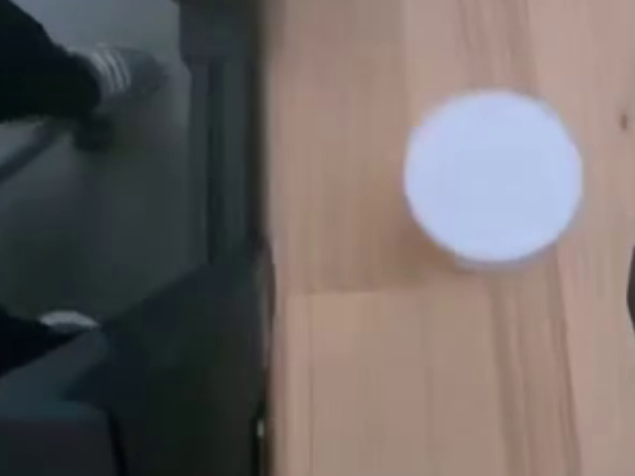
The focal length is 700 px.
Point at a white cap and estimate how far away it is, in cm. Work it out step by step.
Location: (494, 159)
Edge pixels: (406, 179), (580, 179)
Apparent span = 580 - 406 = 174 px
Physical span ~ 4.5 cm
Distance from the camera = focal length * physical span / apparent span = 700 * 4.5 / 174 = 18.1 cm
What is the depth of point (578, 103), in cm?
25.4
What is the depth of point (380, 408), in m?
0.229
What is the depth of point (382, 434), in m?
0.227
